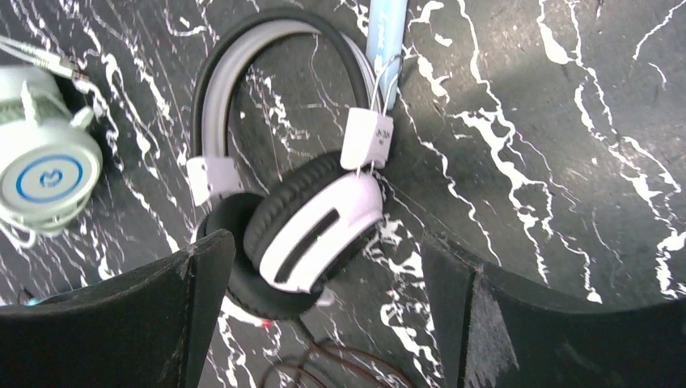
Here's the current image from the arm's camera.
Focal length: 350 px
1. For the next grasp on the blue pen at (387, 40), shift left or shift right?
right
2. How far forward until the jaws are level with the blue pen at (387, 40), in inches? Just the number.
5.5
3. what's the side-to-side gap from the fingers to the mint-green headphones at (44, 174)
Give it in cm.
left: 25.7
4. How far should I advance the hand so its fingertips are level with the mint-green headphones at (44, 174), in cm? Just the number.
13.6
